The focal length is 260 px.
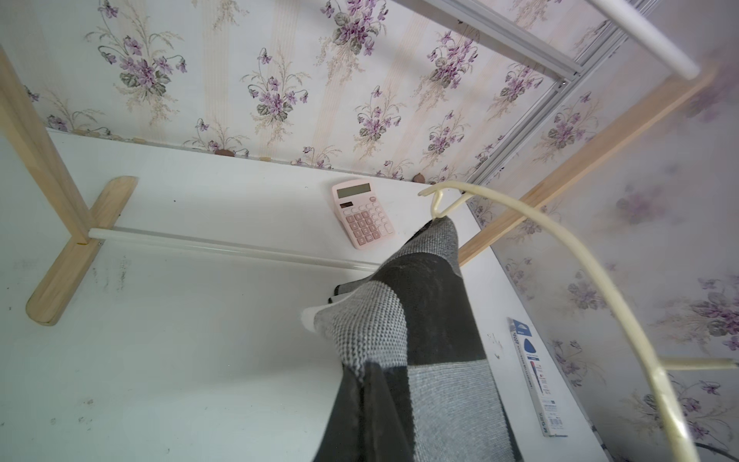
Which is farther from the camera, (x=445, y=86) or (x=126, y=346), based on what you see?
(x=445, y=86)

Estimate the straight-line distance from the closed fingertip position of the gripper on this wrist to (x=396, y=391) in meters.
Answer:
0.015

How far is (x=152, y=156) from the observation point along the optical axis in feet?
1.577

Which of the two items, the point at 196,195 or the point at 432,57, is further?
the point at 432,57

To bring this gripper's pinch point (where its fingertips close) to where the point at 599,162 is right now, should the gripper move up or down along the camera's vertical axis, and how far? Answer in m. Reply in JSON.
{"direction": "up", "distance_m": 0.128}

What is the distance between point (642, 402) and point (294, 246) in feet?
2.571

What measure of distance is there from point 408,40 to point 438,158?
344 millimetres

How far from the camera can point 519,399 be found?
0.508m

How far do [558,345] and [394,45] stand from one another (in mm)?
789

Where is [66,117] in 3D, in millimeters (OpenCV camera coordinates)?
(-522, -182, 452)

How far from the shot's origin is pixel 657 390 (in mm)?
143

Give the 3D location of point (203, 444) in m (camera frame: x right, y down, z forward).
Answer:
(-0.185, 0.232, 0.296)

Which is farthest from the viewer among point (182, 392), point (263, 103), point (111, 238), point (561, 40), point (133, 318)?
point (561, 40)

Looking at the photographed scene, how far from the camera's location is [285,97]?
0.531 m

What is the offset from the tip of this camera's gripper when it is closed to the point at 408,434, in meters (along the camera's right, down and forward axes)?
(0.017, 0.024, 0.004)

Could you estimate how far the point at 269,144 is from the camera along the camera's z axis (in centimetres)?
59.8

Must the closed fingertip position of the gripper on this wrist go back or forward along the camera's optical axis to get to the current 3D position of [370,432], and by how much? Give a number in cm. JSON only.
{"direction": "back", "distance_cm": 3.0}

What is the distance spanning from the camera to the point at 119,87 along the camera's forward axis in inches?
17.46

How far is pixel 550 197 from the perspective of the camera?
1.238 feet

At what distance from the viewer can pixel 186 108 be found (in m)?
0.496

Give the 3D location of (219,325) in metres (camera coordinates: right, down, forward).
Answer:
(-0.206, 0.130, 0.367)

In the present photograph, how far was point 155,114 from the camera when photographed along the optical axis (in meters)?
0.487

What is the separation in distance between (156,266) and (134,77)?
12.20 inches

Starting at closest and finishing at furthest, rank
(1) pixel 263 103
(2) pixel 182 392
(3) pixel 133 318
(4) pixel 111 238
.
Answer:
(2) pixel 182 392, (3) pixel 133 318, (4) pixel 111 238, (1) pixel 263 103

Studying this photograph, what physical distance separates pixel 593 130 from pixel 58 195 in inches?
38.66

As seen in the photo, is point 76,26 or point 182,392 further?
point 76,26

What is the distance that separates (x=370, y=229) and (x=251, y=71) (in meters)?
0.368
